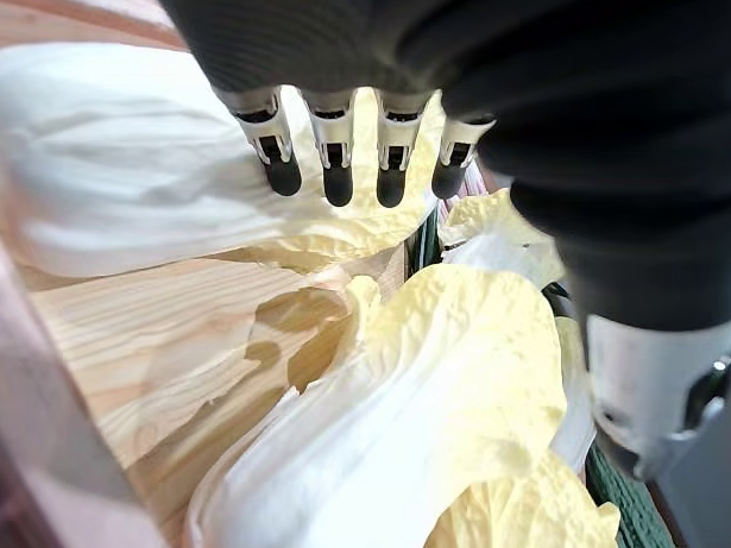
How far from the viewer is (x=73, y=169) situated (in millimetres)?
122

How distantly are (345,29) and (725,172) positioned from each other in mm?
65

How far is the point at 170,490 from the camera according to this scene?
12.9cm

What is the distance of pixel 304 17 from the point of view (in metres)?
0.065

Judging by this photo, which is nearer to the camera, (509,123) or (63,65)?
(509,123)

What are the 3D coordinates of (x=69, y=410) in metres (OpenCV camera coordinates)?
(-0.092, 0.042, 0.113)

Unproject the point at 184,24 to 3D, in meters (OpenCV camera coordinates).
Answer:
(-0.033, -0.045, 0.068)

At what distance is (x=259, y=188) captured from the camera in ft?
0.559

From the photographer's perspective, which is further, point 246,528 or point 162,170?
point 162,170

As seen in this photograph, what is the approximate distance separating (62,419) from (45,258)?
0.167ft

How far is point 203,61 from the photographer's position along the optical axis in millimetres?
78

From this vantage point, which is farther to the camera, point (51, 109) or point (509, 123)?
point (51, 109)

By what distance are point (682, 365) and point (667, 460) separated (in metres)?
0.047

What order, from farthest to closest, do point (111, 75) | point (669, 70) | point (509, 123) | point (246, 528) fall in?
1. point (111, 75)
2. point (246, 528)
3. point (509, 123)
4. point (669, 70)

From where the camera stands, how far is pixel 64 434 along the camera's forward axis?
10.9 cm

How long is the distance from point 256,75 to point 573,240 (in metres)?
0.075

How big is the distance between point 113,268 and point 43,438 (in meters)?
0.057

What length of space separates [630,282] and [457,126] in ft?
0.238

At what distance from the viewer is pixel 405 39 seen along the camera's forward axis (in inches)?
2.64

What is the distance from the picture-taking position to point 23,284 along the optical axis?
0.379ft

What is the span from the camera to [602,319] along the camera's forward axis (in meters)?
0.068

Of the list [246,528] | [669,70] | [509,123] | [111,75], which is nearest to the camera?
[669,70]

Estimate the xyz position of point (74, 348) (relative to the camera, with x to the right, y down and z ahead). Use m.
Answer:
(-0.095, 0.025, 0.120)
